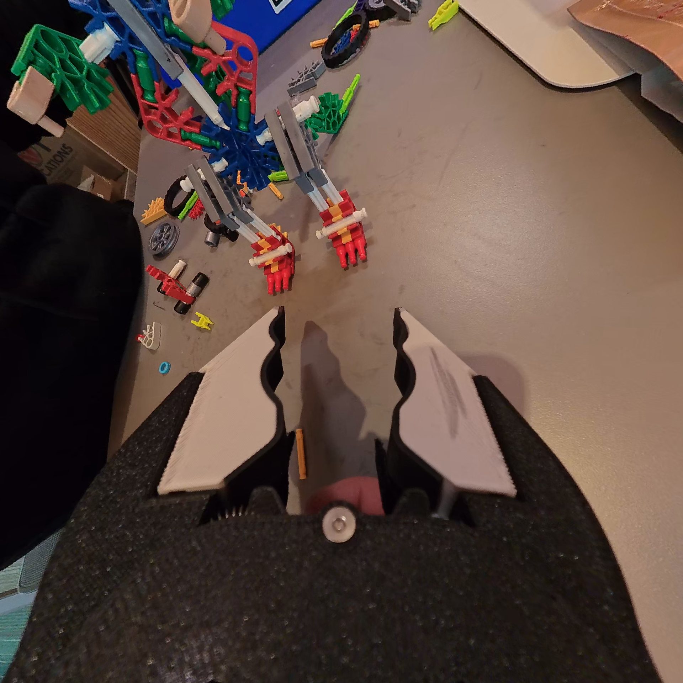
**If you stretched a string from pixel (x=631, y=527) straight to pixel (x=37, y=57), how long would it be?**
25.6 centimetres

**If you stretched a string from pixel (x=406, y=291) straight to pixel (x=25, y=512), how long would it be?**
29.3 centimetres

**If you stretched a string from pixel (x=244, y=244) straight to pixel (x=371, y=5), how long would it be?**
22.2 centimetres

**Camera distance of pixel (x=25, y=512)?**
19.6 centimetres

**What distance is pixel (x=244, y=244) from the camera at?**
23.4 centimetres

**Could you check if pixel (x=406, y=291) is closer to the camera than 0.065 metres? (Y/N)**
N

